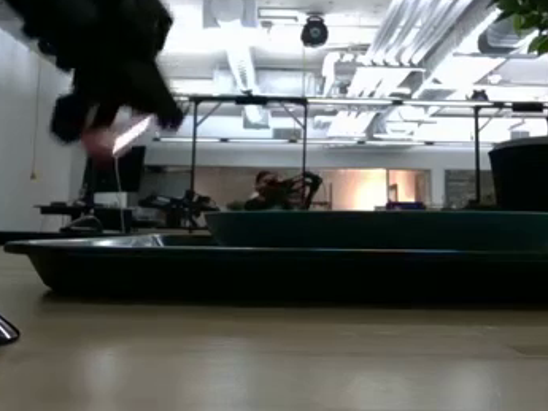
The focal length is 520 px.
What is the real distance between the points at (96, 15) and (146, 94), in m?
0.08
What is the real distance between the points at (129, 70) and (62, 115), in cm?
8.8
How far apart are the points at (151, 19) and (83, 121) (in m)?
0.11
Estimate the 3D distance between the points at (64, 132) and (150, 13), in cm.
13.2
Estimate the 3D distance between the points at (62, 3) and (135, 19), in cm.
5.7
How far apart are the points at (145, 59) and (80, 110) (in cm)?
9.1
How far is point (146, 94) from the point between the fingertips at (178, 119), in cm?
3.4
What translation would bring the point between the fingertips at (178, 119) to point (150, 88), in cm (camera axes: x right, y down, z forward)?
-2.0, -2.4, -1.5
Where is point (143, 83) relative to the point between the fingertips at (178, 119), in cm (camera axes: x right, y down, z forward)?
-2.4, -2.7, -1.9
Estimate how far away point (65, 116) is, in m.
0.45
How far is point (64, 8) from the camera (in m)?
0.42
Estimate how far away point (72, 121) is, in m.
0.46
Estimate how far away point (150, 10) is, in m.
0.47
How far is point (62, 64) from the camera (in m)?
0.43
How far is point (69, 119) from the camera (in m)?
0.45
